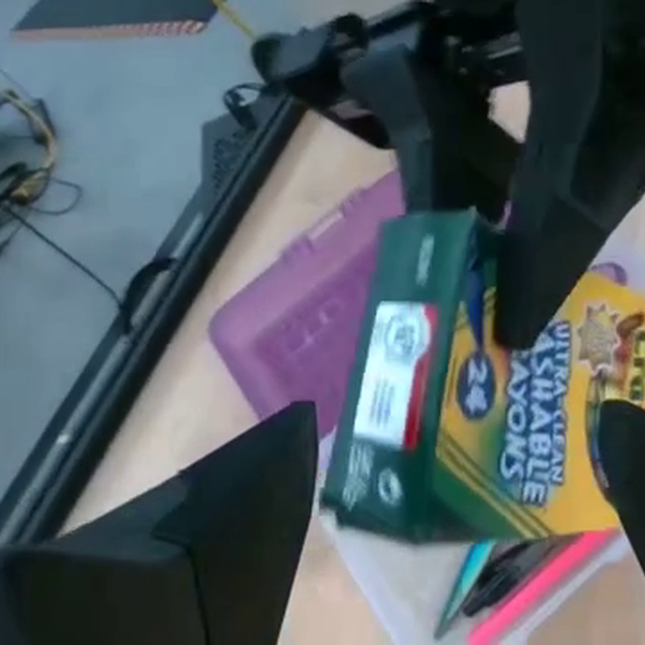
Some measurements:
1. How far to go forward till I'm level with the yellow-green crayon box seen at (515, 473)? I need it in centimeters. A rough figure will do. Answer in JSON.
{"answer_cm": 2}
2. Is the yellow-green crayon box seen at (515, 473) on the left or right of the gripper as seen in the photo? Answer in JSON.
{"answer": "right"}
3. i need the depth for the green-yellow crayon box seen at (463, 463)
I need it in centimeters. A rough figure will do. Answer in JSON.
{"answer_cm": 12}
